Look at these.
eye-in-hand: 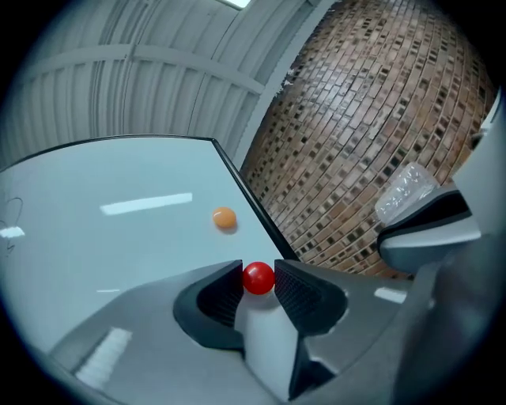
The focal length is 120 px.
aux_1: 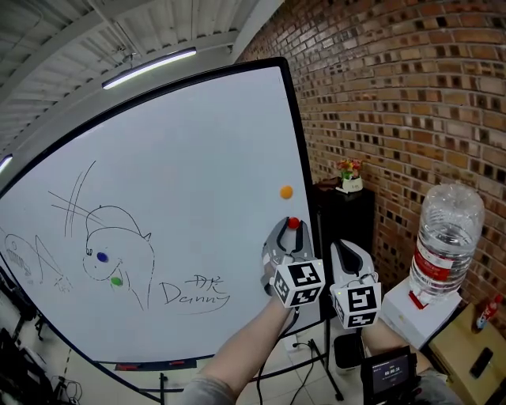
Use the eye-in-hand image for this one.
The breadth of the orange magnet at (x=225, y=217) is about twenty-eight millimetres.
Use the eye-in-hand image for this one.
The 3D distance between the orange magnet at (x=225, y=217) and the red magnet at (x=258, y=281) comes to eighty millimetres.
